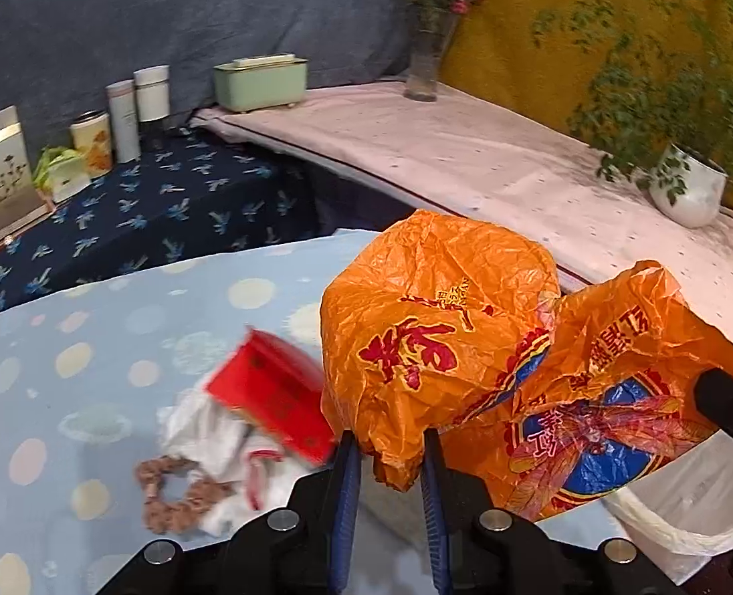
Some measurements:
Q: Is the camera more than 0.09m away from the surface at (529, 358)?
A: yes
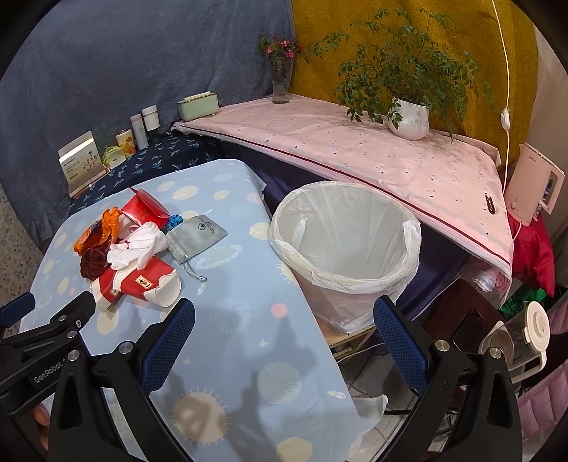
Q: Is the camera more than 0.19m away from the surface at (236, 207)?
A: yes
